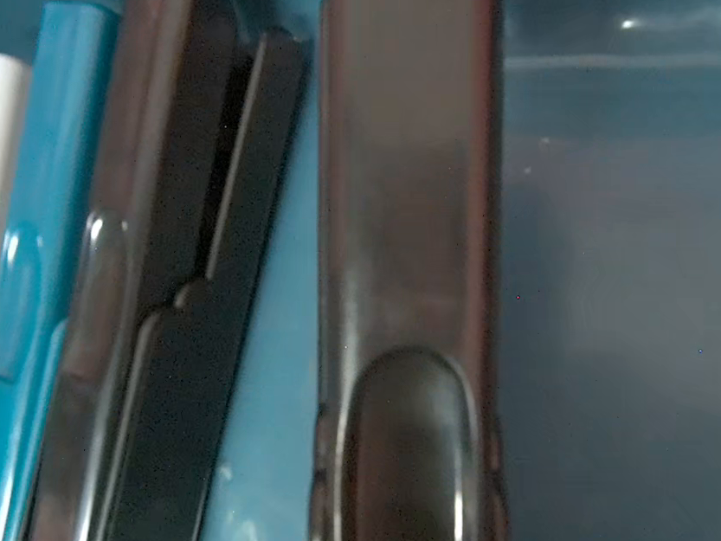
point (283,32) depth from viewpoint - 0.145 m
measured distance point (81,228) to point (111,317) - 0.022 m
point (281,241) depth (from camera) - 0.155 m
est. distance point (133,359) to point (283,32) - 0.079 m
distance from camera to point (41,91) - 0.147 m
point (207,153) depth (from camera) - 0.138 m
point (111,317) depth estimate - 0.133 m
